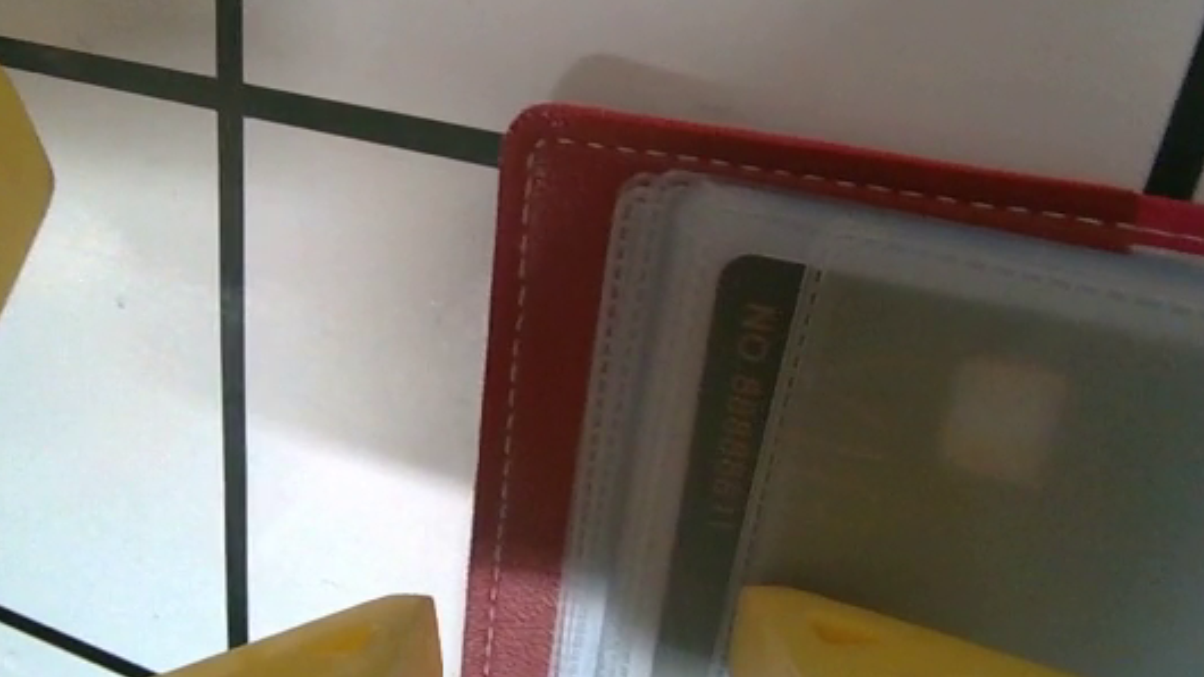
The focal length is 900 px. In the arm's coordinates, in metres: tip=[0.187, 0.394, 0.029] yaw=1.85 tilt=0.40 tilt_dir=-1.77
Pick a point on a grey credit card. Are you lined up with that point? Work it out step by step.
Grey credit card: pixel (980, 460)
Spot straight below the gripper: (613, 599)
Gap right in the image ≈ 0.036 m
Gap up in the image ≈ 0.023 m
Image right, in the arm's axes = (cos(yaw), sin(yaw)) = (cos(1.85), sin(1.85)) = (-0.276, 0.961)
Image up, in the arm's axes = (-sin(yaw), cos(yaw)) = (-0.961, -0.276)
Move = gap right × image right + gap up × image up = 0.036 × (-0.276, 0.961) + 0.023 × (-0.961, -0.276) = (-0.032, 0.028) m
Goal = tip + move = (0.187, 0.394) + (-0.032, 0.028) = (0.155, 0.422) m
Length of the move = √((-0.032)² + 0.028²) = 0.043 m
Lined up (within 0.02 m)? 0.043 ≥ 0.02, so no
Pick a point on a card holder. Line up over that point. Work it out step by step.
Card holder: pixel (521, 437)
Spot straight below the gripper: (613, 599)
Gap right in the image ≈ -0.011 m
Gap up in the image ≈ 0.018 m
Image right, in the arm's axes = (cos(yaw), sin(yaw)) = (cos(1.85), sin(1.85)) = (-0.276, 0.961)
Image up, in the arm's axes = (-sin(yaw), cos(yaw)) = (-0.961, -0.276)
Move = gap right × image right + gap up × image up = -0.011 × (-0.276, 0.961) + 0.018 × (-0.961, -0.276) = (-0.014, -0.016) m
Goal = tip + move = (0.187, 0.394) + (-0.014, -0.016) = (0.173, 0.378) m
Length of the move = √((-0.014)² + (-0.016)²) = 0.021 m
Lined up before moving (within 0.02 m)? 0.021 ≥ 0.02, so no
